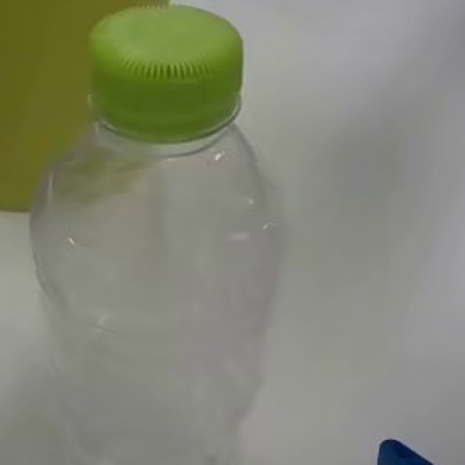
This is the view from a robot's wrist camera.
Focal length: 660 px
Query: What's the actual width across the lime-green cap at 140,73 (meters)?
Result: 0.029 m
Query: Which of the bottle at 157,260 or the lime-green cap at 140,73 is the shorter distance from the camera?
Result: the lime-green cap
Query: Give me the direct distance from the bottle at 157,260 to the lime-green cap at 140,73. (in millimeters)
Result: 41 mm
